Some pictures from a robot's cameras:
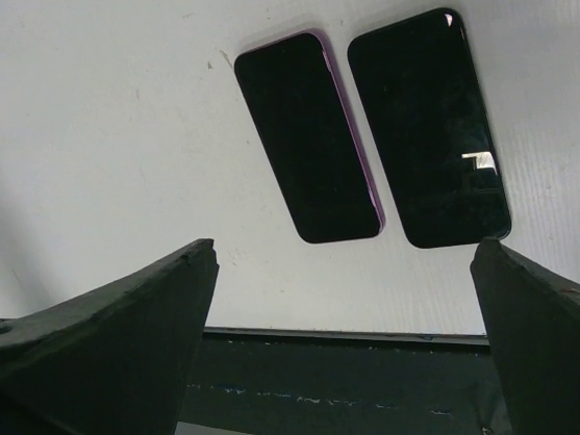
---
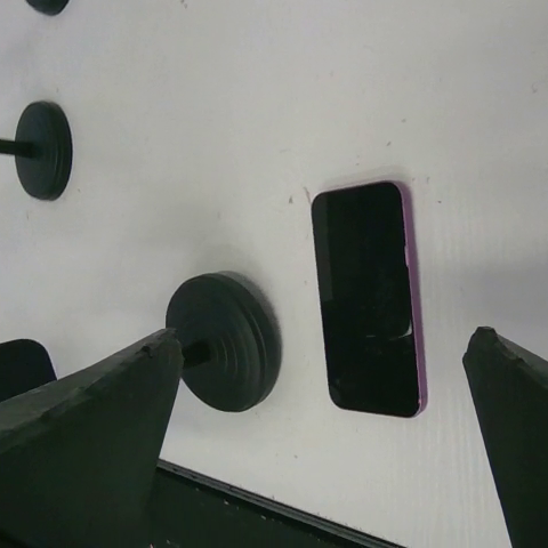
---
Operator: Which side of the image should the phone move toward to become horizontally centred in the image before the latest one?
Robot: left
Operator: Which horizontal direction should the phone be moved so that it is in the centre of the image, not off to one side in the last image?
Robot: left
